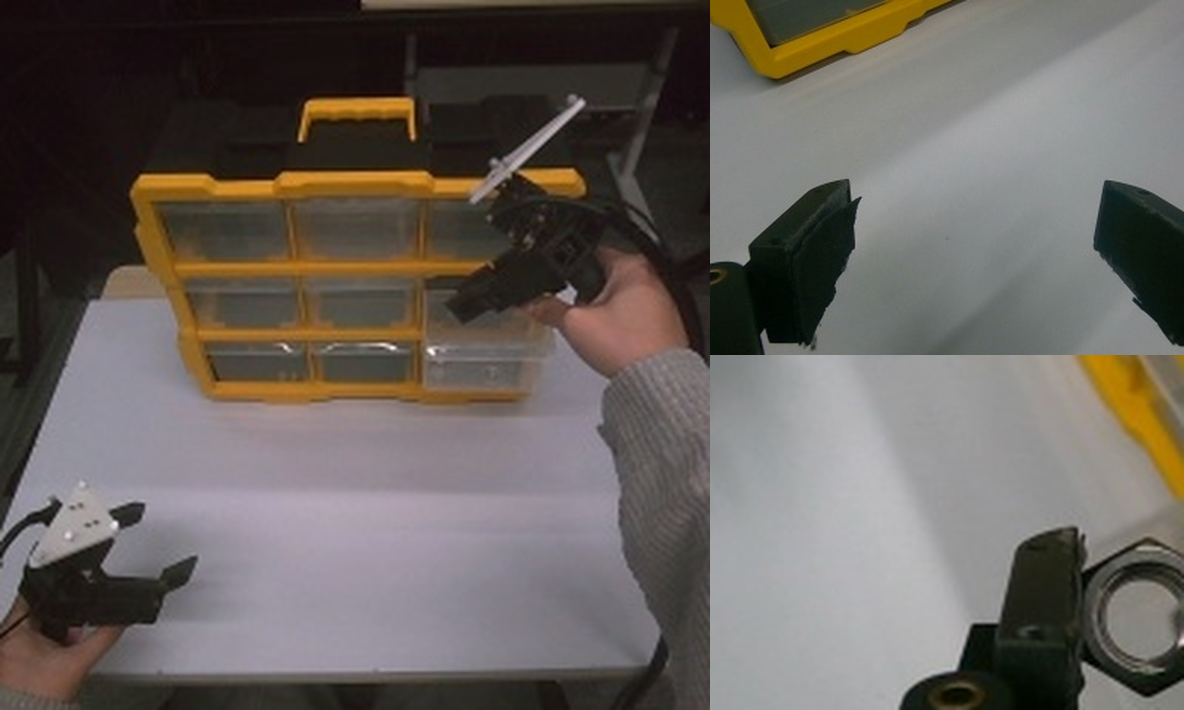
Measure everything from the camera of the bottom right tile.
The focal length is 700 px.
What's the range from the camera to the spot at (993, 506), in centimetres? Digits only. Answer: 38.0
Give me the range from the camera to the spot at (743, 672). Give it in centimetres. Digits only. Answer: 38.0
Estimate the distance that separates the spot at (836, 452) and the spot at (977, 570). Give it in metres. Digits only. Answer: 0.111
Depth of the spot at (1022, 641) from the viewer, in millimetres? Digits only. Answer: 74
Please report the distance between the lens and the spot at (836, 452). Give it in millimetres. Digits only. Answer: 414
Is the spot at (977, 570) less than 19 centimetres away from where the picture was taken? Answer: No.
